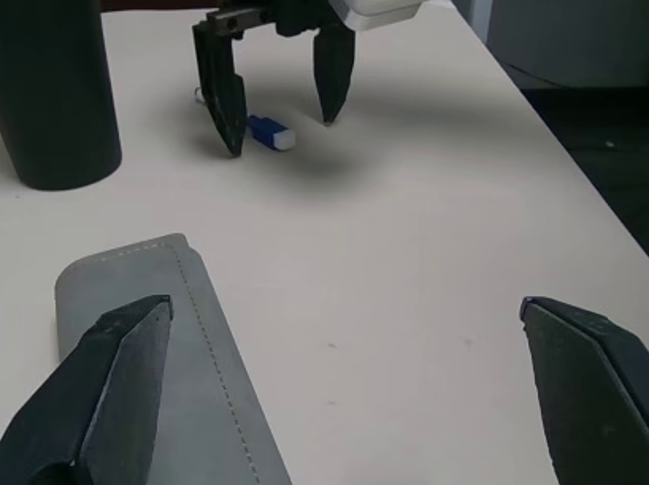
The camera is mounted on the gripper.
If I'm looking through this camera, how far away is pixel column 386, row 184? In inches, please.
13.3 in.

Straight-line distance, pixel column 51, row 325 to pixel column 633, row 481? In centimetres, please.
I'd say 22.4 cm.

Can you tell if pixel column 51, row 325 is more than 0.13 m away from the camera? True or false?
True.

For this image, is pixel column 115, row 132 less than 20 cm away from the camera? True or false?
False.

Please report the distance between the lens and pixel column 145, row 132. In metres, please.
0.402 m from the camera.

